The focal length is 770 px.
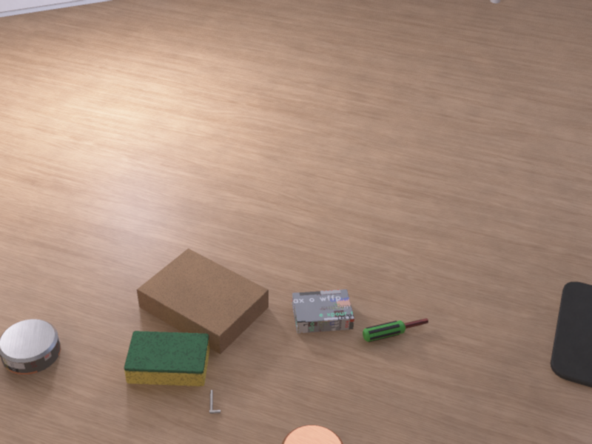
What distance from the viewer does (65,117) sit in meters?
1.661

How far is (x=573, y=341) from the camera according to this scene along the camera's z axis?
1.184 m

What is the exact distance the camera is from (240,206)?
4.717ft

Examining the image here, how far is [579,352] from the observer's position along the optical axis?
1167 millimetres

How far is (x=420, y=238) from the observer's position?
54.32 inches

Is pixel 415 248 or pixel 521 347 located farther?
pixel 415 248

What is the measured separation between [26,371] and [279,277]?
42.4 cm

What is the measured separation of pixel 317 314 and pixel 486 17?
1.274m

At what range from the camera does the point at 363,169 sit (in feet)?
5.062

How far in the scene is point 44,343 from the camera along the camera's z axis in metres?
1.116

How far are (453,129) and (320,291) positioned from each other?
0.615m

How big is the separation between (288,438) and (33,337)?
1.346 feet

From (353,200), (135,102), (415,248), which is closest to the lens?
(415,248)

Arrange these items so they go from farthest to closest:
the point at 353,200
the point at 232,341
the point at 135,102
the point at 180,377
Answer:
the point at 135,102, the point at 353,200, the point at 232,341, the point at 180,377

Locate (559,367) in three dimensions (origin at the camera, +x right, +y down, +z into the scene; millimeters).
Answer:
(392, 216, 1143)

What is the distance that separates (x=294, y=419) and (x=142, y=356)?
9.30 inches

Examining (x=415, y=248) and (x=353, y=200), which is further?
(x=353, y=200)

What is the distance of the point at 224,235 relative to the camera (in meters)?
1.370

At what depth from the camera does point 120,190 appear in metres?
1.464

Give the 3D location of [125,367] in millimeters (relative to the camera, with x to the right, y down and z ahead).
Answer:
(-242, 206, 1088)

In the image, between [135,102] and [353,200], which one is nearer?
[353,200]

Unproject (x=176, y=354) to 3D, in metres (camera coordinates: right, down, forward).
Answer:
(-0.173, 0.192, 1.109)

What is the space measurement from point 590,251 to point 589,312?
169 millimetres
